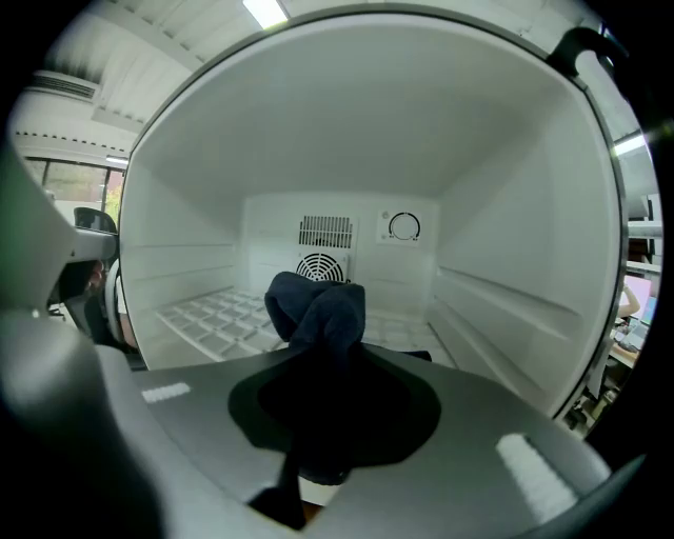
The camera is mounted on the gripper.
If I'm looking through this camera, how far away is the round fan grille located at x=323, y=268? 9.6 inches
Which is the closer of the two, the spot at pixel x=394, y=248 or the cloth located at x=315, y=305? the cloth located at x=315, y=305
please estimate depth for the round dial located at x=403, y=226 8.6 inches
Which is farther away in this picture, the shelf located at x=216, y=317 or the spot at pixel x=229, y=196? the spot at pixel x=229, y=196
